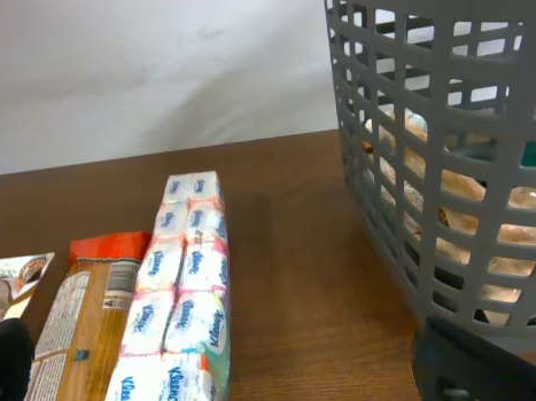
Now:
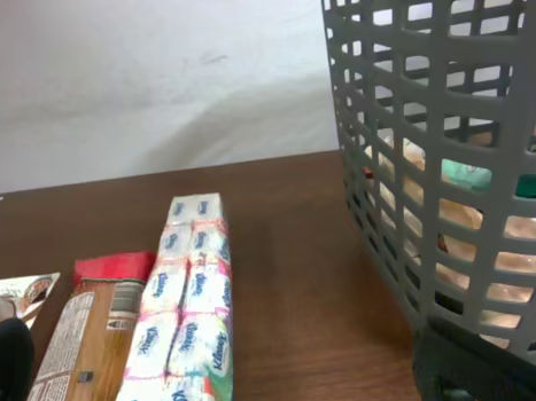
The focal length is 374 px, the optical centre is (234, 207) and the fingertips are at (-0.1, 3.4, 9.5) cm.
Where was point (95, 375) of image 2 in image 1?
[92, 353]
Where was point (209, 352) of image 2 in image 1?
[206, 329]
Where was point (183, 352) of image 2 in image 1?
[179, 329]
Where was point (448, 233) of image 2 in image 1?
[449, 206]
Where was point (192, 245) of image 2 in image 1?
[188, 224]
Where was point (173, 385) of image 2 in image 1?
[169, 362]
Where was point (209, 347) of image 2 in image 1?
[205, 324]
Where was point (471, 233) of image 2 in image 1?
[473, 205]
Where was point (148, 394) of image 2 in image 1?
[144, 371]
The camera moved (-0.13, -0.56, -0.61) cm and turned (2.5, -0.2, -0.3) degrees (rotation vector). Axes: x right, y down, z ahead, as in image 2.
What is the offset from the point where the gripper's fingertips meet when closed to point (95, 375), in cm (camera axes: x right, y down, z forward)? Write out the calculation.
Same point in image 1: (92, 353)
Lens distortion: small
Without the rotation = (92, 353) rotated by (-2.5, 0.2, 0.3) degrees = (90, 371)
Parallax in x = 90 - 95 = -5 px, too small to triangulate
Estimated depth ~ 26.5 cm
Right of the camera = (x - centre x) * depth / focal length = (95 - 234) * 26.5 / 374 = -9.8 cm
Down from the camera = (y - centre y) * depth / focal length = (375 - 207) * 26.5 / 374 = 11.9 cm
Offset = (right, down, depth) - fingertips = (-9.8, 11.9, 26.5) - (-0.1, 3.4, 9.5) = (-9.7, 8.5, 17.0) cm
Is that point where the fingertips would close? no
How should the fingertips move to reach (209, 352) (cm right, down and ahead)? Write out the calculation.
Same point in image 1: (206, 329)
Lens distortion: small
Without the rotation = (206, 329) rotated by (-2.5, 0.2, 0.3) degrees = (206, 347)
Parallax in y = 347 - 352 = -5 px, too small to triangulate
Estimated depth ~ 22.9 cm
Right of the camera = (x - centre x) * depth / focal length = (209 - 234) * 22.9 / 374 = -1.5 cm
Down from the camera = (y - centre y) * depth / focal length = (352 - 207) * 22.9 / 374 = 8.9 cm
Offset = (right, down, depth) - fingertips = (-1.5, 8.9, 22.9) - (-0.1, 3.4, 9.5) = (-1.4, 5.5, 13.4) cm
Is that point where the fingertips would close? no
